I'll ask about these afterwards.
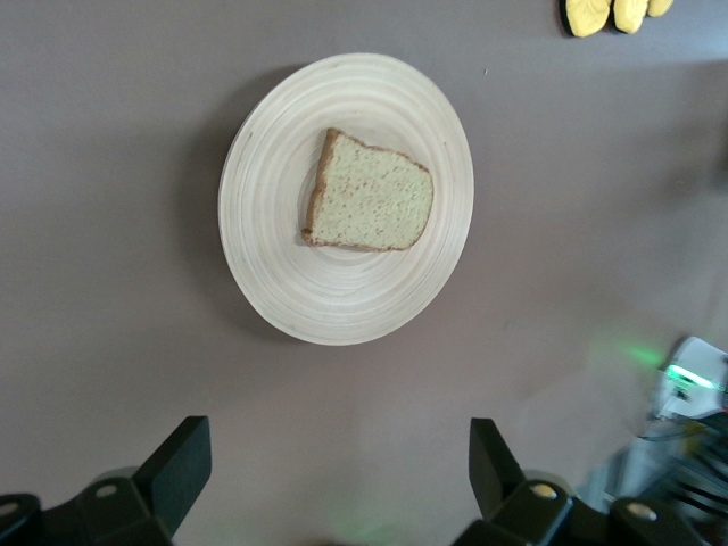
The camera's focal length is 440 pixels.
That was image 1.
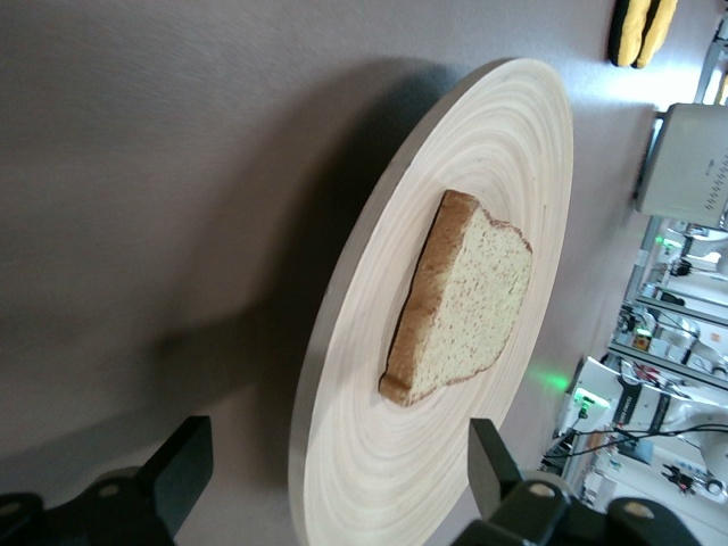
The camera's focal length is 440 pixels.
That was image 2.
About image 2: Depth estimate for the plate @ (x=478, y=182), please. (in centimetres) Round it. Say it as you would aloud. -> Twenty-six centimetres.
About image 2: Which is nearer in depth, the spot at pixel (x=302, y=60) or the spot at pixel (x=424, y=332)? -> The spot at pixel (x=302, y=60).
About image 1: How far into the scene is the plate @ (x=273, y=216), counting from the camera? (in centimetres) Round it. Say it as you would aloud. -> Forty-three centimetres.
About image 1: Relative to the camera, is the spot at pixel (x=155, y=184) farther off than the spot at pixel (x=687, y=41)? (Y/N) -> N.
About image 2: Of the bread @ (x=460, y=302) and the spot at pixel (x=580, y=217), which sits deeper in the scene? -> The spot at pixel (x=580, y=217).
